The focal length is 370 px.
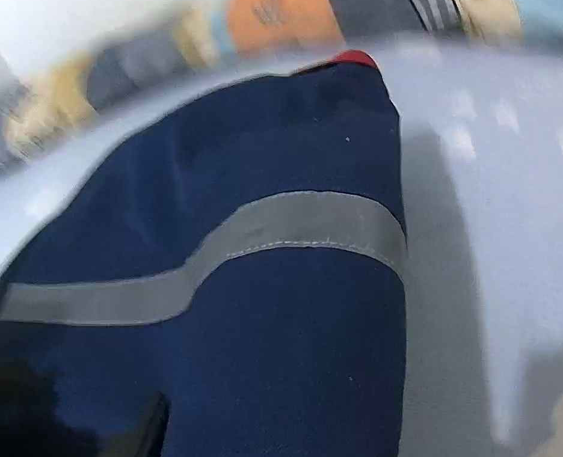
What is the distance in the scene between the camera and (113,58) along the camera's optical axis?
0.57 metres

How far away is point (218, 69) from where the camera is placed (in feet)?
1.92

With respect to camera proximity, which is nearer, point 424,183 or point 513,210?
point 513,210

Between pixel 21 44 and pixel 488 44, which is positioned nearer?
pixel 488 44

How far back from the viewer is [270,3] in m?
0.50

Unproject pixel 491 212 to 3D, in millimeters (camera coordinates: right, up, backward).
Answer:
(142, 17, -222)

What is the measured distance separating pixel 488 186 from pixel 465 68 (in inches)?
9.25

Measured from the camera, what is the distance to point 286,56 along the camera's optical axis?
1.792ft

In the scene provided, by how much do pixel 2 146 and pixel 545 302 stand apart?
971mm

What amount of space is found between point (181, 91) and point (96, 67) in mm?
189

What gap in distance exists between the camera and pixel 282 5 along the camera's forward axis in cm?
49.4

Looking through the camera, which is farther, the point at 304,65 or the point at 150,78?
the point at 150,78

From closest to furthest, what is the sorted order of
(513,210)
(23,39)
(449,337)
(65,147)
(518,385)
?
(518,385) → (449,337) → (513,210) → (65,147) → (23,39)

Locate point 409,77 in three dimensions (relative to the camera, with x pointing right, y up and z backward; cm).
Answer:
(15.2, 18.2, -39.2)

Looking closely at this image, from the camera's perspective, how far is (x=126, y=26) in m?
0.97

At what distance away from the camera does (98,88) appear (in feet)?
1.96

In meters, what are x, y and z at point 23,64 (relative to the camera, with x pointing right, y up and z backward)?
(-0.890, 0.665, -1.015)

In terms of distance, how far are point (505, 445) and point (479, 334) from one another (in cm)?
6.0

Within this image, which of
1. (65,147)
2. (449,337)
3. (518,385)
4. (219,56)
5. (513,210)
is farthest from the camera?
(65,147)

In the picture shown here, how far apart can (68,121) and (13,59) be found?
29.64 inches

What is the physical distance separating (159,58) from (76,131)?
0.859 ft

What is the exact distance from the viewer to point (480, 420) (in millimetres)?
137

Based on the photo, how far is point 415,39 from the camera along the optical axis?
0.47 metres
